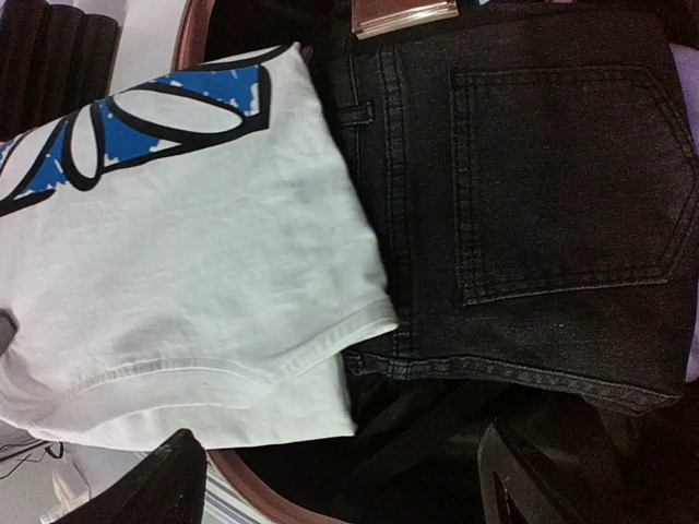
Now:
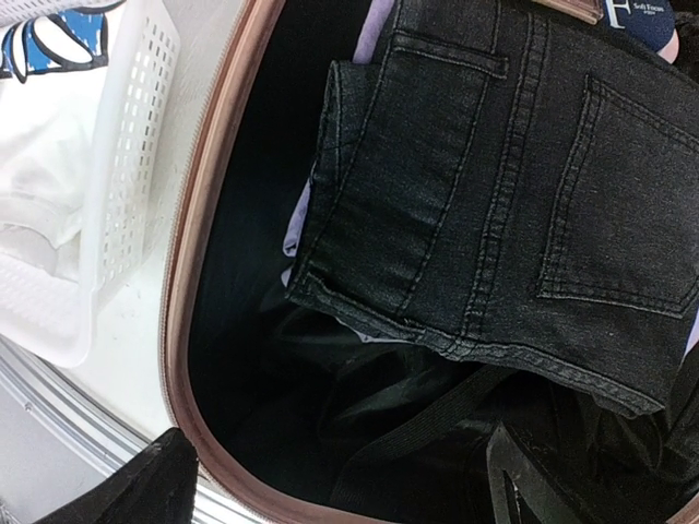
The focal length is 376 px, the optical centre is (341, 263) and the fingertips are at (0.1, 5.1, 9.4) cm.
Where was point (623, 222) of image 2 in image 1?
[547, 199]
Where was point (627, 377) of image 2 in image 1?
[600, 369]
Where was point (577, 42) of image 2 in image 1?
[427, 49]
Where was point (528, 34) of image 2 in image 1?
[379, 71]
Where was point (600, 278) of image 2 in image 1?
[534, 269]
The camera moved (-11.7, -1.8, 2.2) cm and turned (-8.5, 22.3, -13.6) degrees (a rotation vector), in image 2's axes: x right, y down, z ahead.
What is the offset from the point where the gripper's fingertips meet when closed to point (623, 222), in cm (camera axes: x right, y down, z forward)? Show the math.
In image 1: (547, 199)
Lens distortion: too large to triangulate
Estimated depth ≈ 16.6 cm
Right of the camera ≈ 15.5 cm
Down from the camera ≈ -2.3 cm
From the fingertips = (right, down, depth) − fingertips = (15.5, -2.3, 16.6) − (0.1, 5.1, 9.4) = (15.4, -7.4, 7.2) cm
If I closed now, would that point be between the fingertips? no
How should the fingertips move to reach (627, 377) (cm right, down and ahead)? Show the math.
In image 1: (600, 369)
Lens distortion: too large to triangulate
Estimated depth ≈ 16.6 cm
Right of the camera ≈ 16.4 cm
Down from the camera ≈ 6.5 cm
From the fingertips = (right, down, depth) − fingertips = (16.4, 6.5, 16.6) − (0.1, 5.1, 9.4) = (16.3, 1.4, 7.2) cm
If I closed now, would that point be between the fingertips? no
